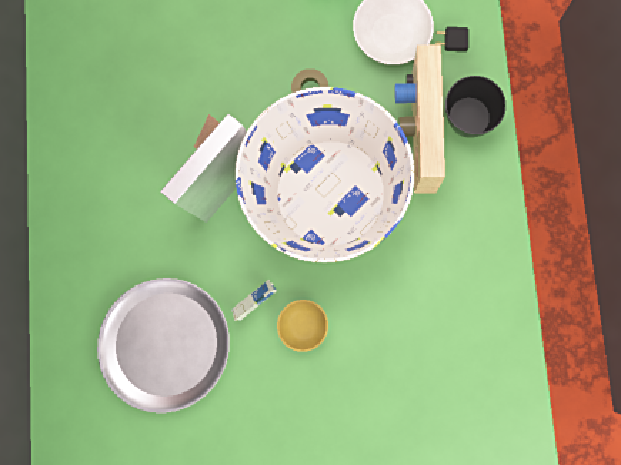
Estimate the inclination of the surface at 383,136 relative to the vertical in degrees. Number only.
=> 12
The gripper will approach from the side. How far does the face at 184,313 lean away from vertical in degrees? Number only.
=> 90
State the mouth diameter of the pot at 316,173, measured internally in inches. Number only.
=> 9.7
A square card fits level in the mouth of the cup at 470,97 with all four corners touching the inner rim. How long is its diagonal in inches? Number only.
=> 3.7
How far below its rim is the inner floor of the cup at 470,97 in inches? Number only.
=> 2.9
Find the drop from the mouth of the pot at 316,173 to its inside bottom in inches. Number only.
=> 6.7
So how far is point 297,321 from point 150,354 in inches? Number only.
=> 9.4
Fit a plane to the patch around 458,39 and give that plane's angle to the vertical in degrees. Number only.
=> 89
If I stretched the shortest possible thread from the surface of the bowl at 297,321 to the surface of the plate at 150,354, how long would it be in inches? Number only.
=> 3.0
